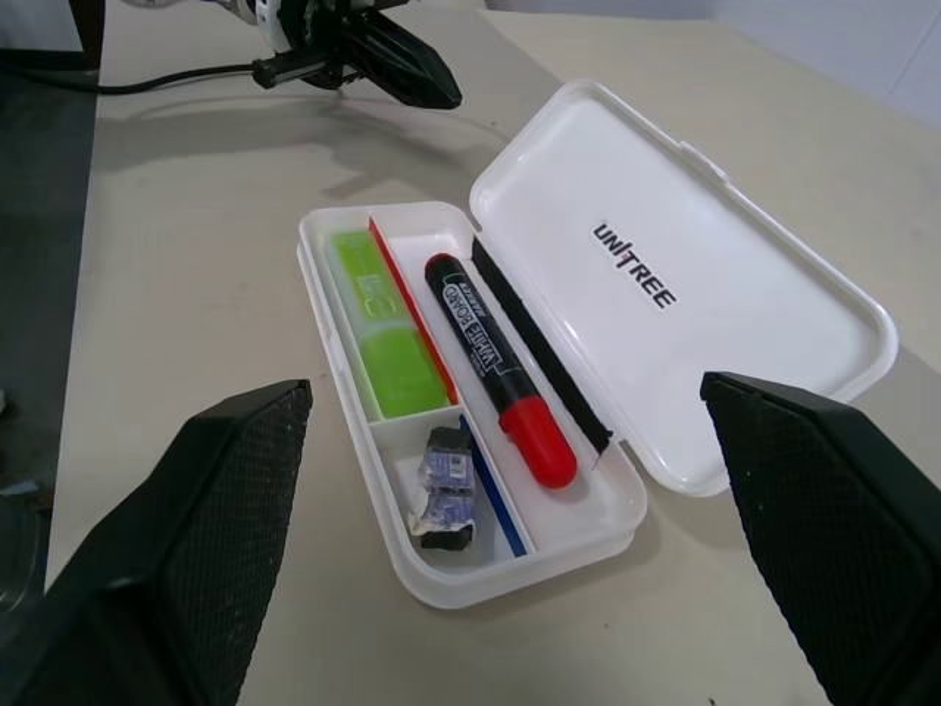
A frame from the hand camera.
What camera-frame translation would place the green marker @ (393,352) exactly where the red marker @ (527,419) is (left/right, up/down, forward/back)?
a. 5.5 cm right, 2.7 cm down, 1.7 cm back
b. 5.5 cm left, 2.7 cm up, 1.7 cm back
c. 5.5 cm left, 2.7 cm down, 1.7 cm back
d. 5.5 cm right, 2.7 cm up, 1.7 cm back
a.
Looking at this image, is the green marker @ (393,352) too wide for a gripper whose fingers open to 1 cm?
a. No
b. Yes
b.
